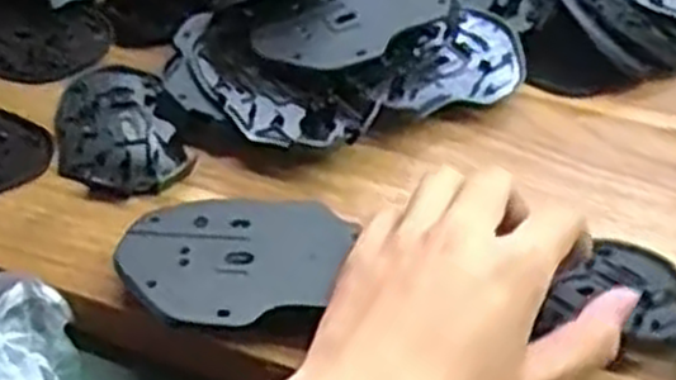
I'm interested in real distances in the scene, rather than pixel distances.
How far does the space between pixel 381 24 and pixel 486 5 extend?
0.324 ft

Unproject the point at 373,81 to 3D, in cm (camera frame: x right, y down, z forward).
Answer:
(1.8, -5.8, 54.1)

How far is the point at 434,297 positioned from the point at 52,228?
7.68 inches

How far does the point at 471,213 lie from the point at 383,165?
14.2cm

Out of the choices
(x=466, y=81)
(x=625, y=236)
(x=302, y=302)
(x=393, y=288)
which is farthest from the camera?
(x=466, y=81)

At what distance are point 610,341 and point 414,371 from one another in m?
0.085

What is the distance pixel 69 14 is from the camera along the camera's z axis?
589mm

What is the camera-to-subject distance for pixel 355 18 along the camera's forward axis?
0.564m

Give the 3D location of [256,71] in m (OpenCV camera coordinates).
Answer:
(-0.045, -0.065, 0.547)

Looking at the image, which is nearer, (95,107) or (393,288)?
(393,288)

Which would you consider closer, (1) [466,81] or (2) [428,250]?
(2) [428,250]

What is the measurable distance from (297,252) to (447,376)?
106mm

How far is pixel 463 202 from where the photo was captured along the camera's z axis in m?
0.401

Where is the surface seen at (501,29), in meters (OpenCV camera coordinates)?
(0.094, -0.094, 0.606)

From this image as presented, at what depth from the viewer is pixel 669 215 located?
0.524m

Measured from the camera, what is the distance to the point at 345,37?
0.554m

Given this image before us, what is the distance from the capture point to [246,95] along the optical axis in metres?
0.532

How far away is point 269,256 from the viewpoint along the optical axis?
433 mm

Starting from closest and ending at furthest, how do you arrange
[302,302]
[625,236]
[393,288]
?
[393,288]
[302,302]
[625,236]

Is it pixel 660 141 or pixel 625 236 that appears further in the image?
pixel 660 141

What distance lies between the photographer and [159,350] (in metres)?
0.464

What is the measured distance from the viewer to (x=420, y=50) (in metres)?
0.565

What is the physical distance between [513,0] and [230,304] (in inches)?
12.21
